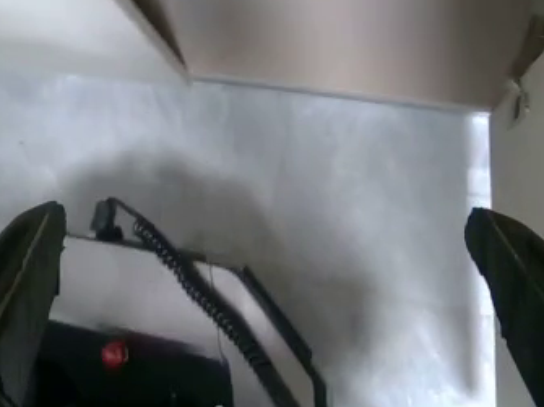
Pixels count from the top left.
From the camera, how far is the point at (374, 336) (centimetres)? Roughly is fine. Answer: Roughly 76 cm
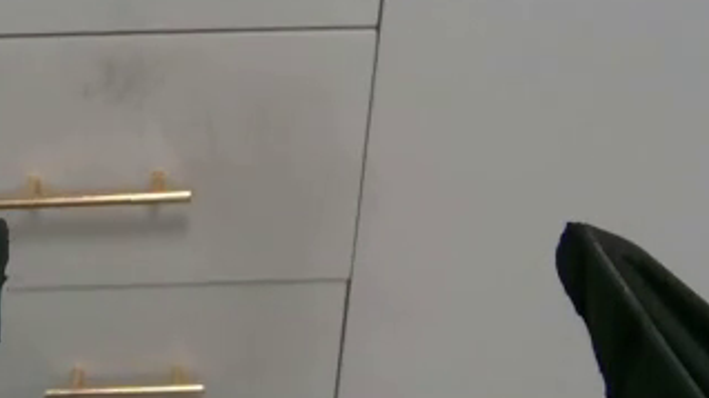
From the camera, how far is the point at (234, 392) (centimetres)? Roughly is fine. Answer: Roughly 75 cm
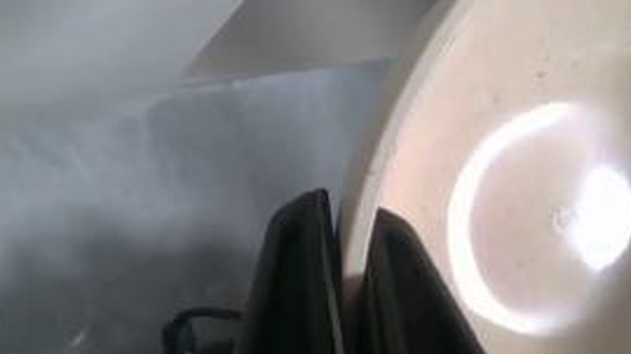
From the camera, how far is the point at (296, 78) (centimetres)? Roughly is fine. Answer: Roughly 84 cm
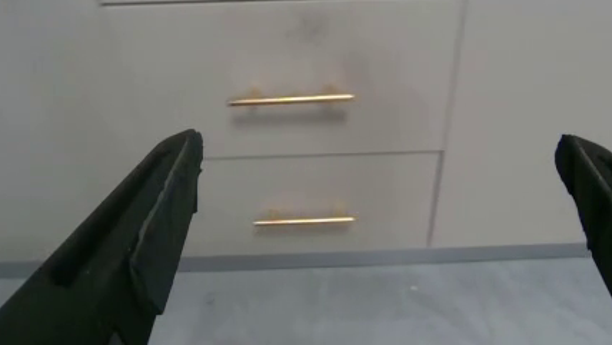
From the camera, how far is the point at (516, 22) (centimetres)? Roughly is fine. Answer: Roughly 52 cm
